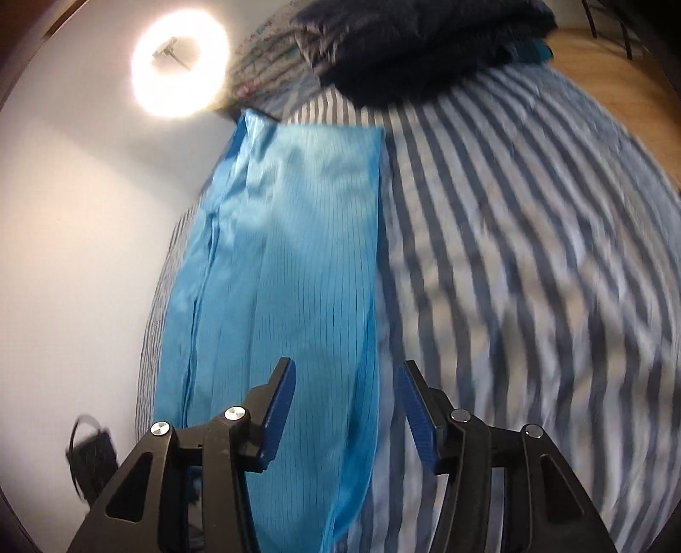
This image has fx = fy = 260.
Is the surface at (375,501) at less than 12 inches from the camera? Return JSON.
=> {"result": true}
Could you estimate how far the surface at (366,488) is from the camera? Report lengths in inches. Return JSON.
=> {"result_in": 5.3}
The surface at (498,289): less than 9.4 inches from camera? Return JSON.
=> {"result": true}
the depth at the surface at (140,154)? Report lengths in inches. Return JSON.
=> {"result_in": 24.9}
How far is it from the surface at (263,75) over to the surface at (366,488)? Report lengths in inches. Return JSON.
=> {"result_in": 53.6}
